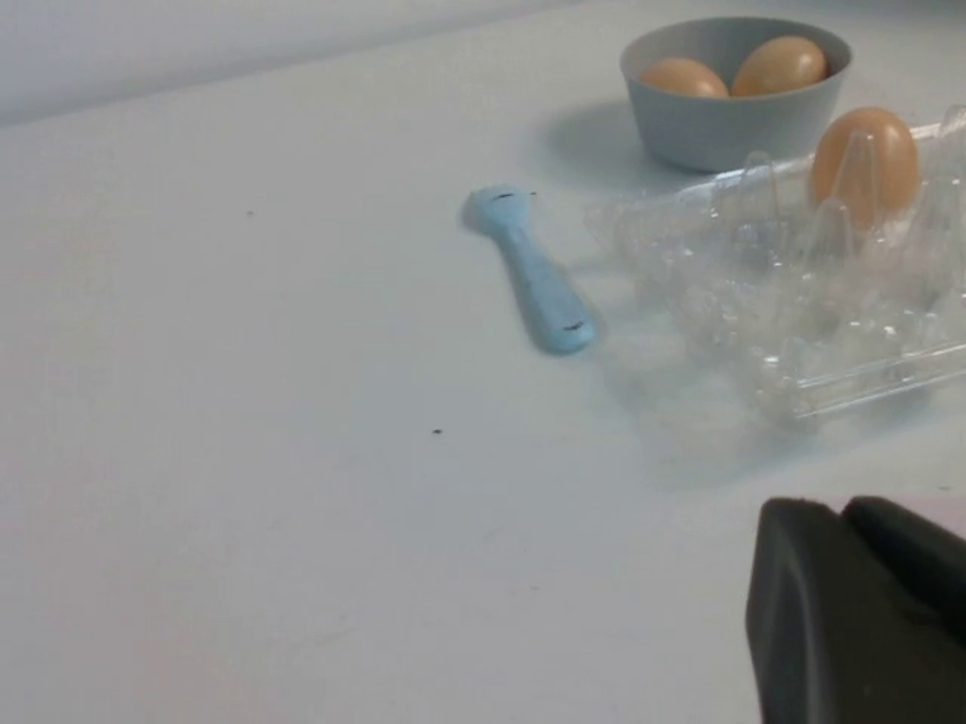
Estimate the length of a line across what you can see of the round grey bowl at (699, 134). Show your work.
True span ≈ 11.5 cm
Edges: (635, 111), (849, 66)
Span in the image = sqrt((849 - 635)^2 + (111 - 66)^2) = 219 px
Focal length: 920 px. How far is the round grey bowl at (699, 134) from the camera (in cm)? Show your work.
Distance from the camera = focal length * true span / span in the image = 920 * 11.5 / 219 = 48.3 cm
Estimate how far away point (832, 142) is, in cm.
41.2
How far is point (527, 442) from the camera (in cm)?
35.7
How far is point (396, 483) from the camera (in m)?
0.348
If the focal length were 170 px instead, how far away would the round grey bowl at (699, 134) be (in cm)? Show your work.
Distance from the camera = focal length * true span / span in the image = 170 * 11.5 / 219 = 8.9 cm
